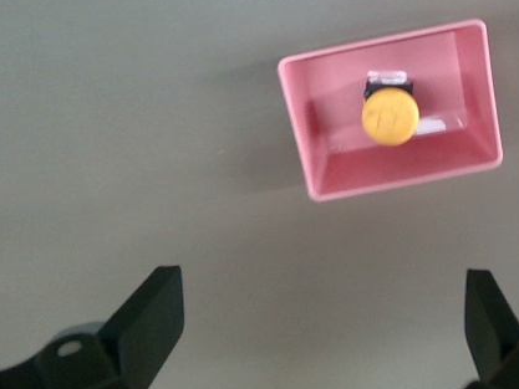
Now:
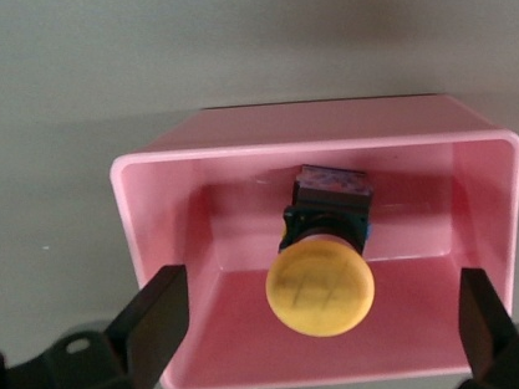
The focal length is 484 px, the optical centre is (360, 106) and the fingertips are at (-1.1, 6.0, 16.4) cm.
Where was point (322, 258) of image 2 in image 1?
[389, 96]
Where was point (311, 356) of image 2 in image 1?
[390, 177]
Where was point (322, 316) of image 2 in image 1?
[393, 130]
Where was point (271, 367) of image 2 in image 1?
[368, 183]
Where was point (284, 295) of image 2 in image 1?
[371, 121]
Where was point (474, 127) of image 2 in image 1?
[459, 23]
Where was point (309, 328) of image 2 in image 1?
[387, 139]
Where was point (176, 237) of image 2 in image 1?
[306, 124]
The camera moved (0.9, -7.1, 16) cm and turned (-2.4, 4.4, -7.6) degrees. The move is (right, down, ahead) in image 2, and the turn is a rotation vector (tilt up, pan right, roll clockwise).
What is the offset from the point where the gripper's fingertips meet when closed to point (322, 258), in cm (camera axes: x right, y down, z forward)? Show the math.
Same point in image 1: (389, 96)
Lens distortion: small
Without the rotation = (389, 96) rotated by (2.4, -4.4, 7.6) degrees = (354, 77)
Parallax in y = 77 - 258 = -181 px
Pixels from centre = 77 - 106 = -29 px
Depth = (focal length * move down - pixels from centre * move ahead) / parallax = (484 * (-7.1) - (-29) * 16) / (-181) = (-3436.4 - (-464)) / (-181) = -2972.4 / (-181) = 16.4 cm
Right of the camera = (x - centre x) * depth / focal length = (322 - 360) * 16.4 / 484 = -1.3 cm
Down from the camera = (y - centre y) * depth / focal length = (258 - 106) * 16.4 / 484 = 5.2 cm
From the fingertips = (right, down, depth) - fingertips = (-1.3, 5.2, 16.4) - (-1.1, 6.0, 16.4) = (-0.2, -0.8, 0.0) cm
Between the fingers? yes
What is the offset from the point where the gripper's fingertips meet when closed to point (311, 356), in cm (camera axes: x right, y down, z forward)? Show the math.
Same point in image 1: (390, 177)
Lens distortion: small
Without the rotation = (390, 177) rotated by (2.4, -4.4, 7.6) degrees = (345, 157)
Parallax in y = 157 - 356 = -199 px
Pixels from centre = 157 - 106 = 51 px
Depth = (focal length * move down - pixels from centre * move ahead) / parallax = (484 * (-7.1) - 51 * 16) / (-199) = (-3436.4 - 816) / (-199) = -4252.4 / (-199) = 21.4 cm
Right of the camera ~ -2.2 cm
Down from the camera ~ 11.2 cm
From the fingertips = (right, down, depth) - fingertips = (-2.2, 11.2, 21.4) - (-1.1, 6.0, 16.4) = (-1.1, 5.2, 5.0) cm
Between the fingers? no
